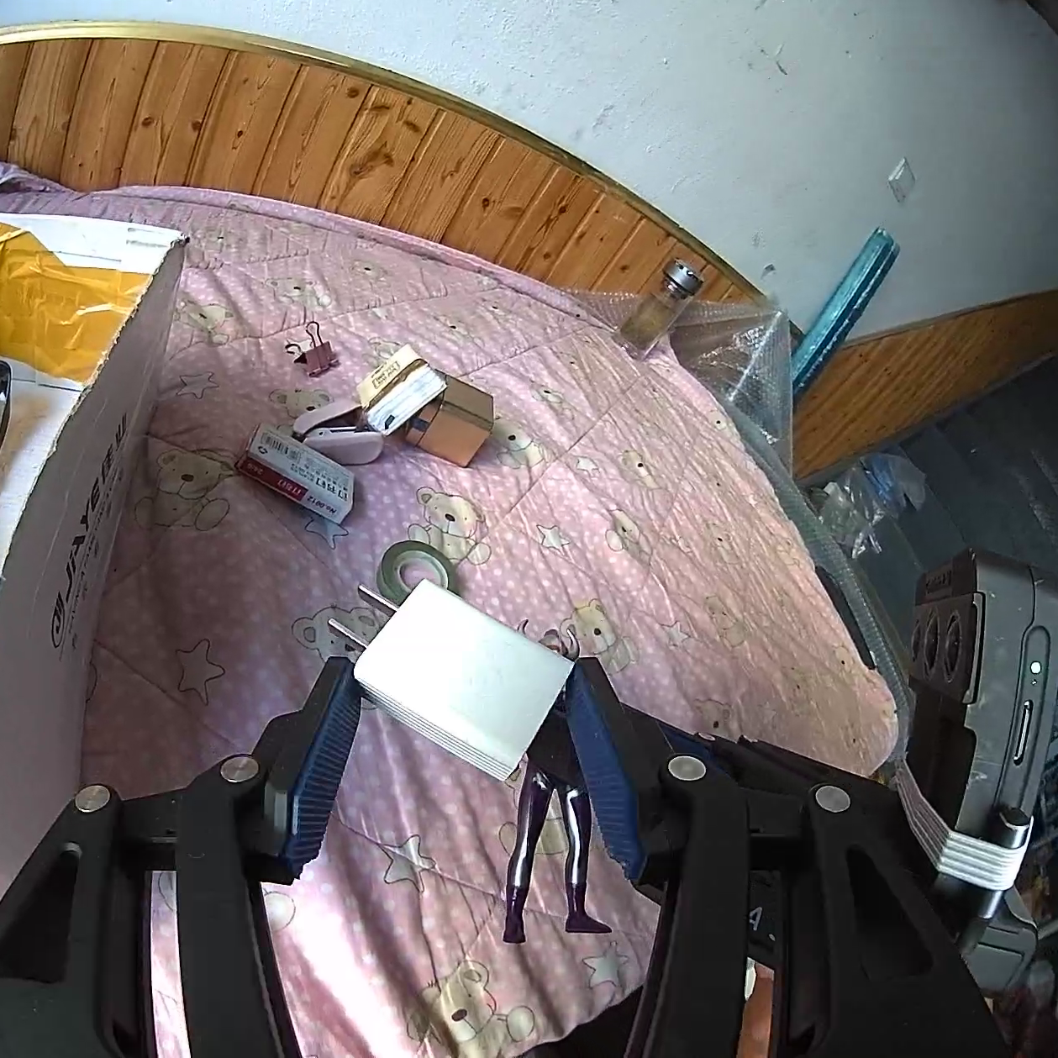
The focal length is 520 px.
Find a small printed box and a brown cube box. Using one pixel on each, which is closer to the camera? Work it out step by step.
Small printed box: pixel (277, 460), depth ≈ 27.5 cm
Brown cube box: pixel (455, 422), depth ≈ 36.2 cm
Depths: 27.5 < 36.2
Answer: small printed box
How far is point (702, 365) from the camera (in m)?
0.944
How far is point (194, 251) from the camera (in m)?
0.411
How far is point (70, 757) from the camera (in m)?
0.140
